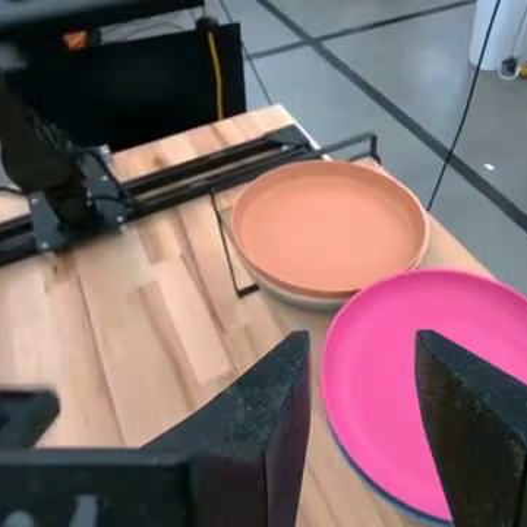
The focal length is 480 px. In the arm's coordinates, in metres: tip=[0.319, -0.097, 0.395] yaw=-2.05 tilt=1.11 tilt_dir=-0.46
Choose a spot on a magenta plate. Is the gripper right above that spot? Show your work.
Magenta plate: pixel (403, 366)
Going straight down, the gripper lands: below the image
Error right in the image ~ 0.040 m
Error up in the image ~ 0.127 m
Image right, in the arm's axes = (cos(yaw), sin(yaw)) = (cos(-2.05), sin(-2.05)) = (-0.461, -0.887)
Image up, in the arm's axes = (-sin(yaw), cos(yaw)) = (0.887, -0.461)
Move = error right * image right + error up * image up = 0.040 * (-0.461, -0.887) + 0.127 * (0.887, -0.461) = (0.094, -0.094) m
Goal = tip + move = (0.319, -0.097) + (0.094, -0.094) = (0.413, -0.191) m
Distance to move = sqrt(0.094**2 + (-0.094)**2) = 0.133 m
Lined up (within 0.02 m)? 0.133 >= 0.02, so no
